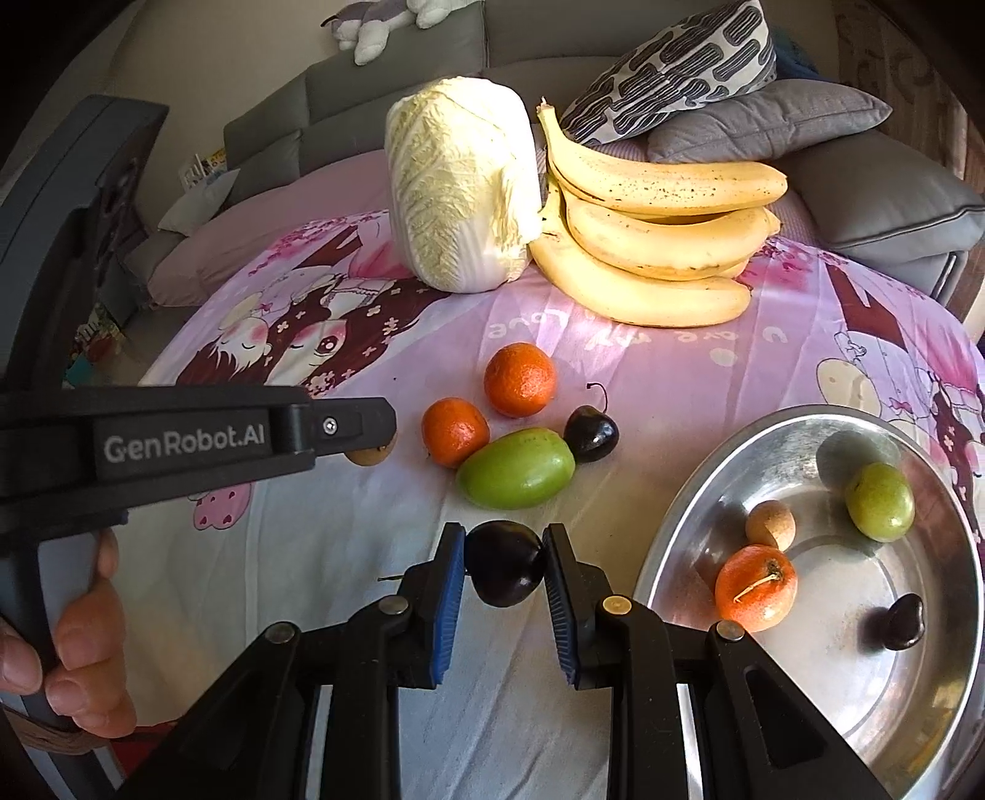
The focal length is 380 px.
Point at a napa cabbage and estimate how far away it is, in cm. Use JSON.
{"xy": [462, 191], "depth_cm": 19.1}
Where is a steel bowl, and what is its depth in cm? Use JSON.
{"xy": [689, 493], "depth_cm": 13.8}
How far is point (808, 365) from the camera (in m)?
0.19
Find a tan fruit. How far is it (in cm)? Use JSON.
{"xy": [769, 525], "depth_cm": 13.2}
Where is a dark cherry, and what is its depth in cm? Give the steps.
Position in the image: (590, 432)
Opposite edges: (564, 431), (608, 417)
Size in pixels = sqrt((608 - 564)^2 + (431 - 417)^2) = 46 px
Real size ≈ 2.3 cm
Depth = focal length * real size / size in pixels = 380 * 2.3 / 46 = 19.0 cm
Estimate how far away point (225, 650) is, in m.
0.15
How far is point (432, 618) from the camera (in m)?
0.08
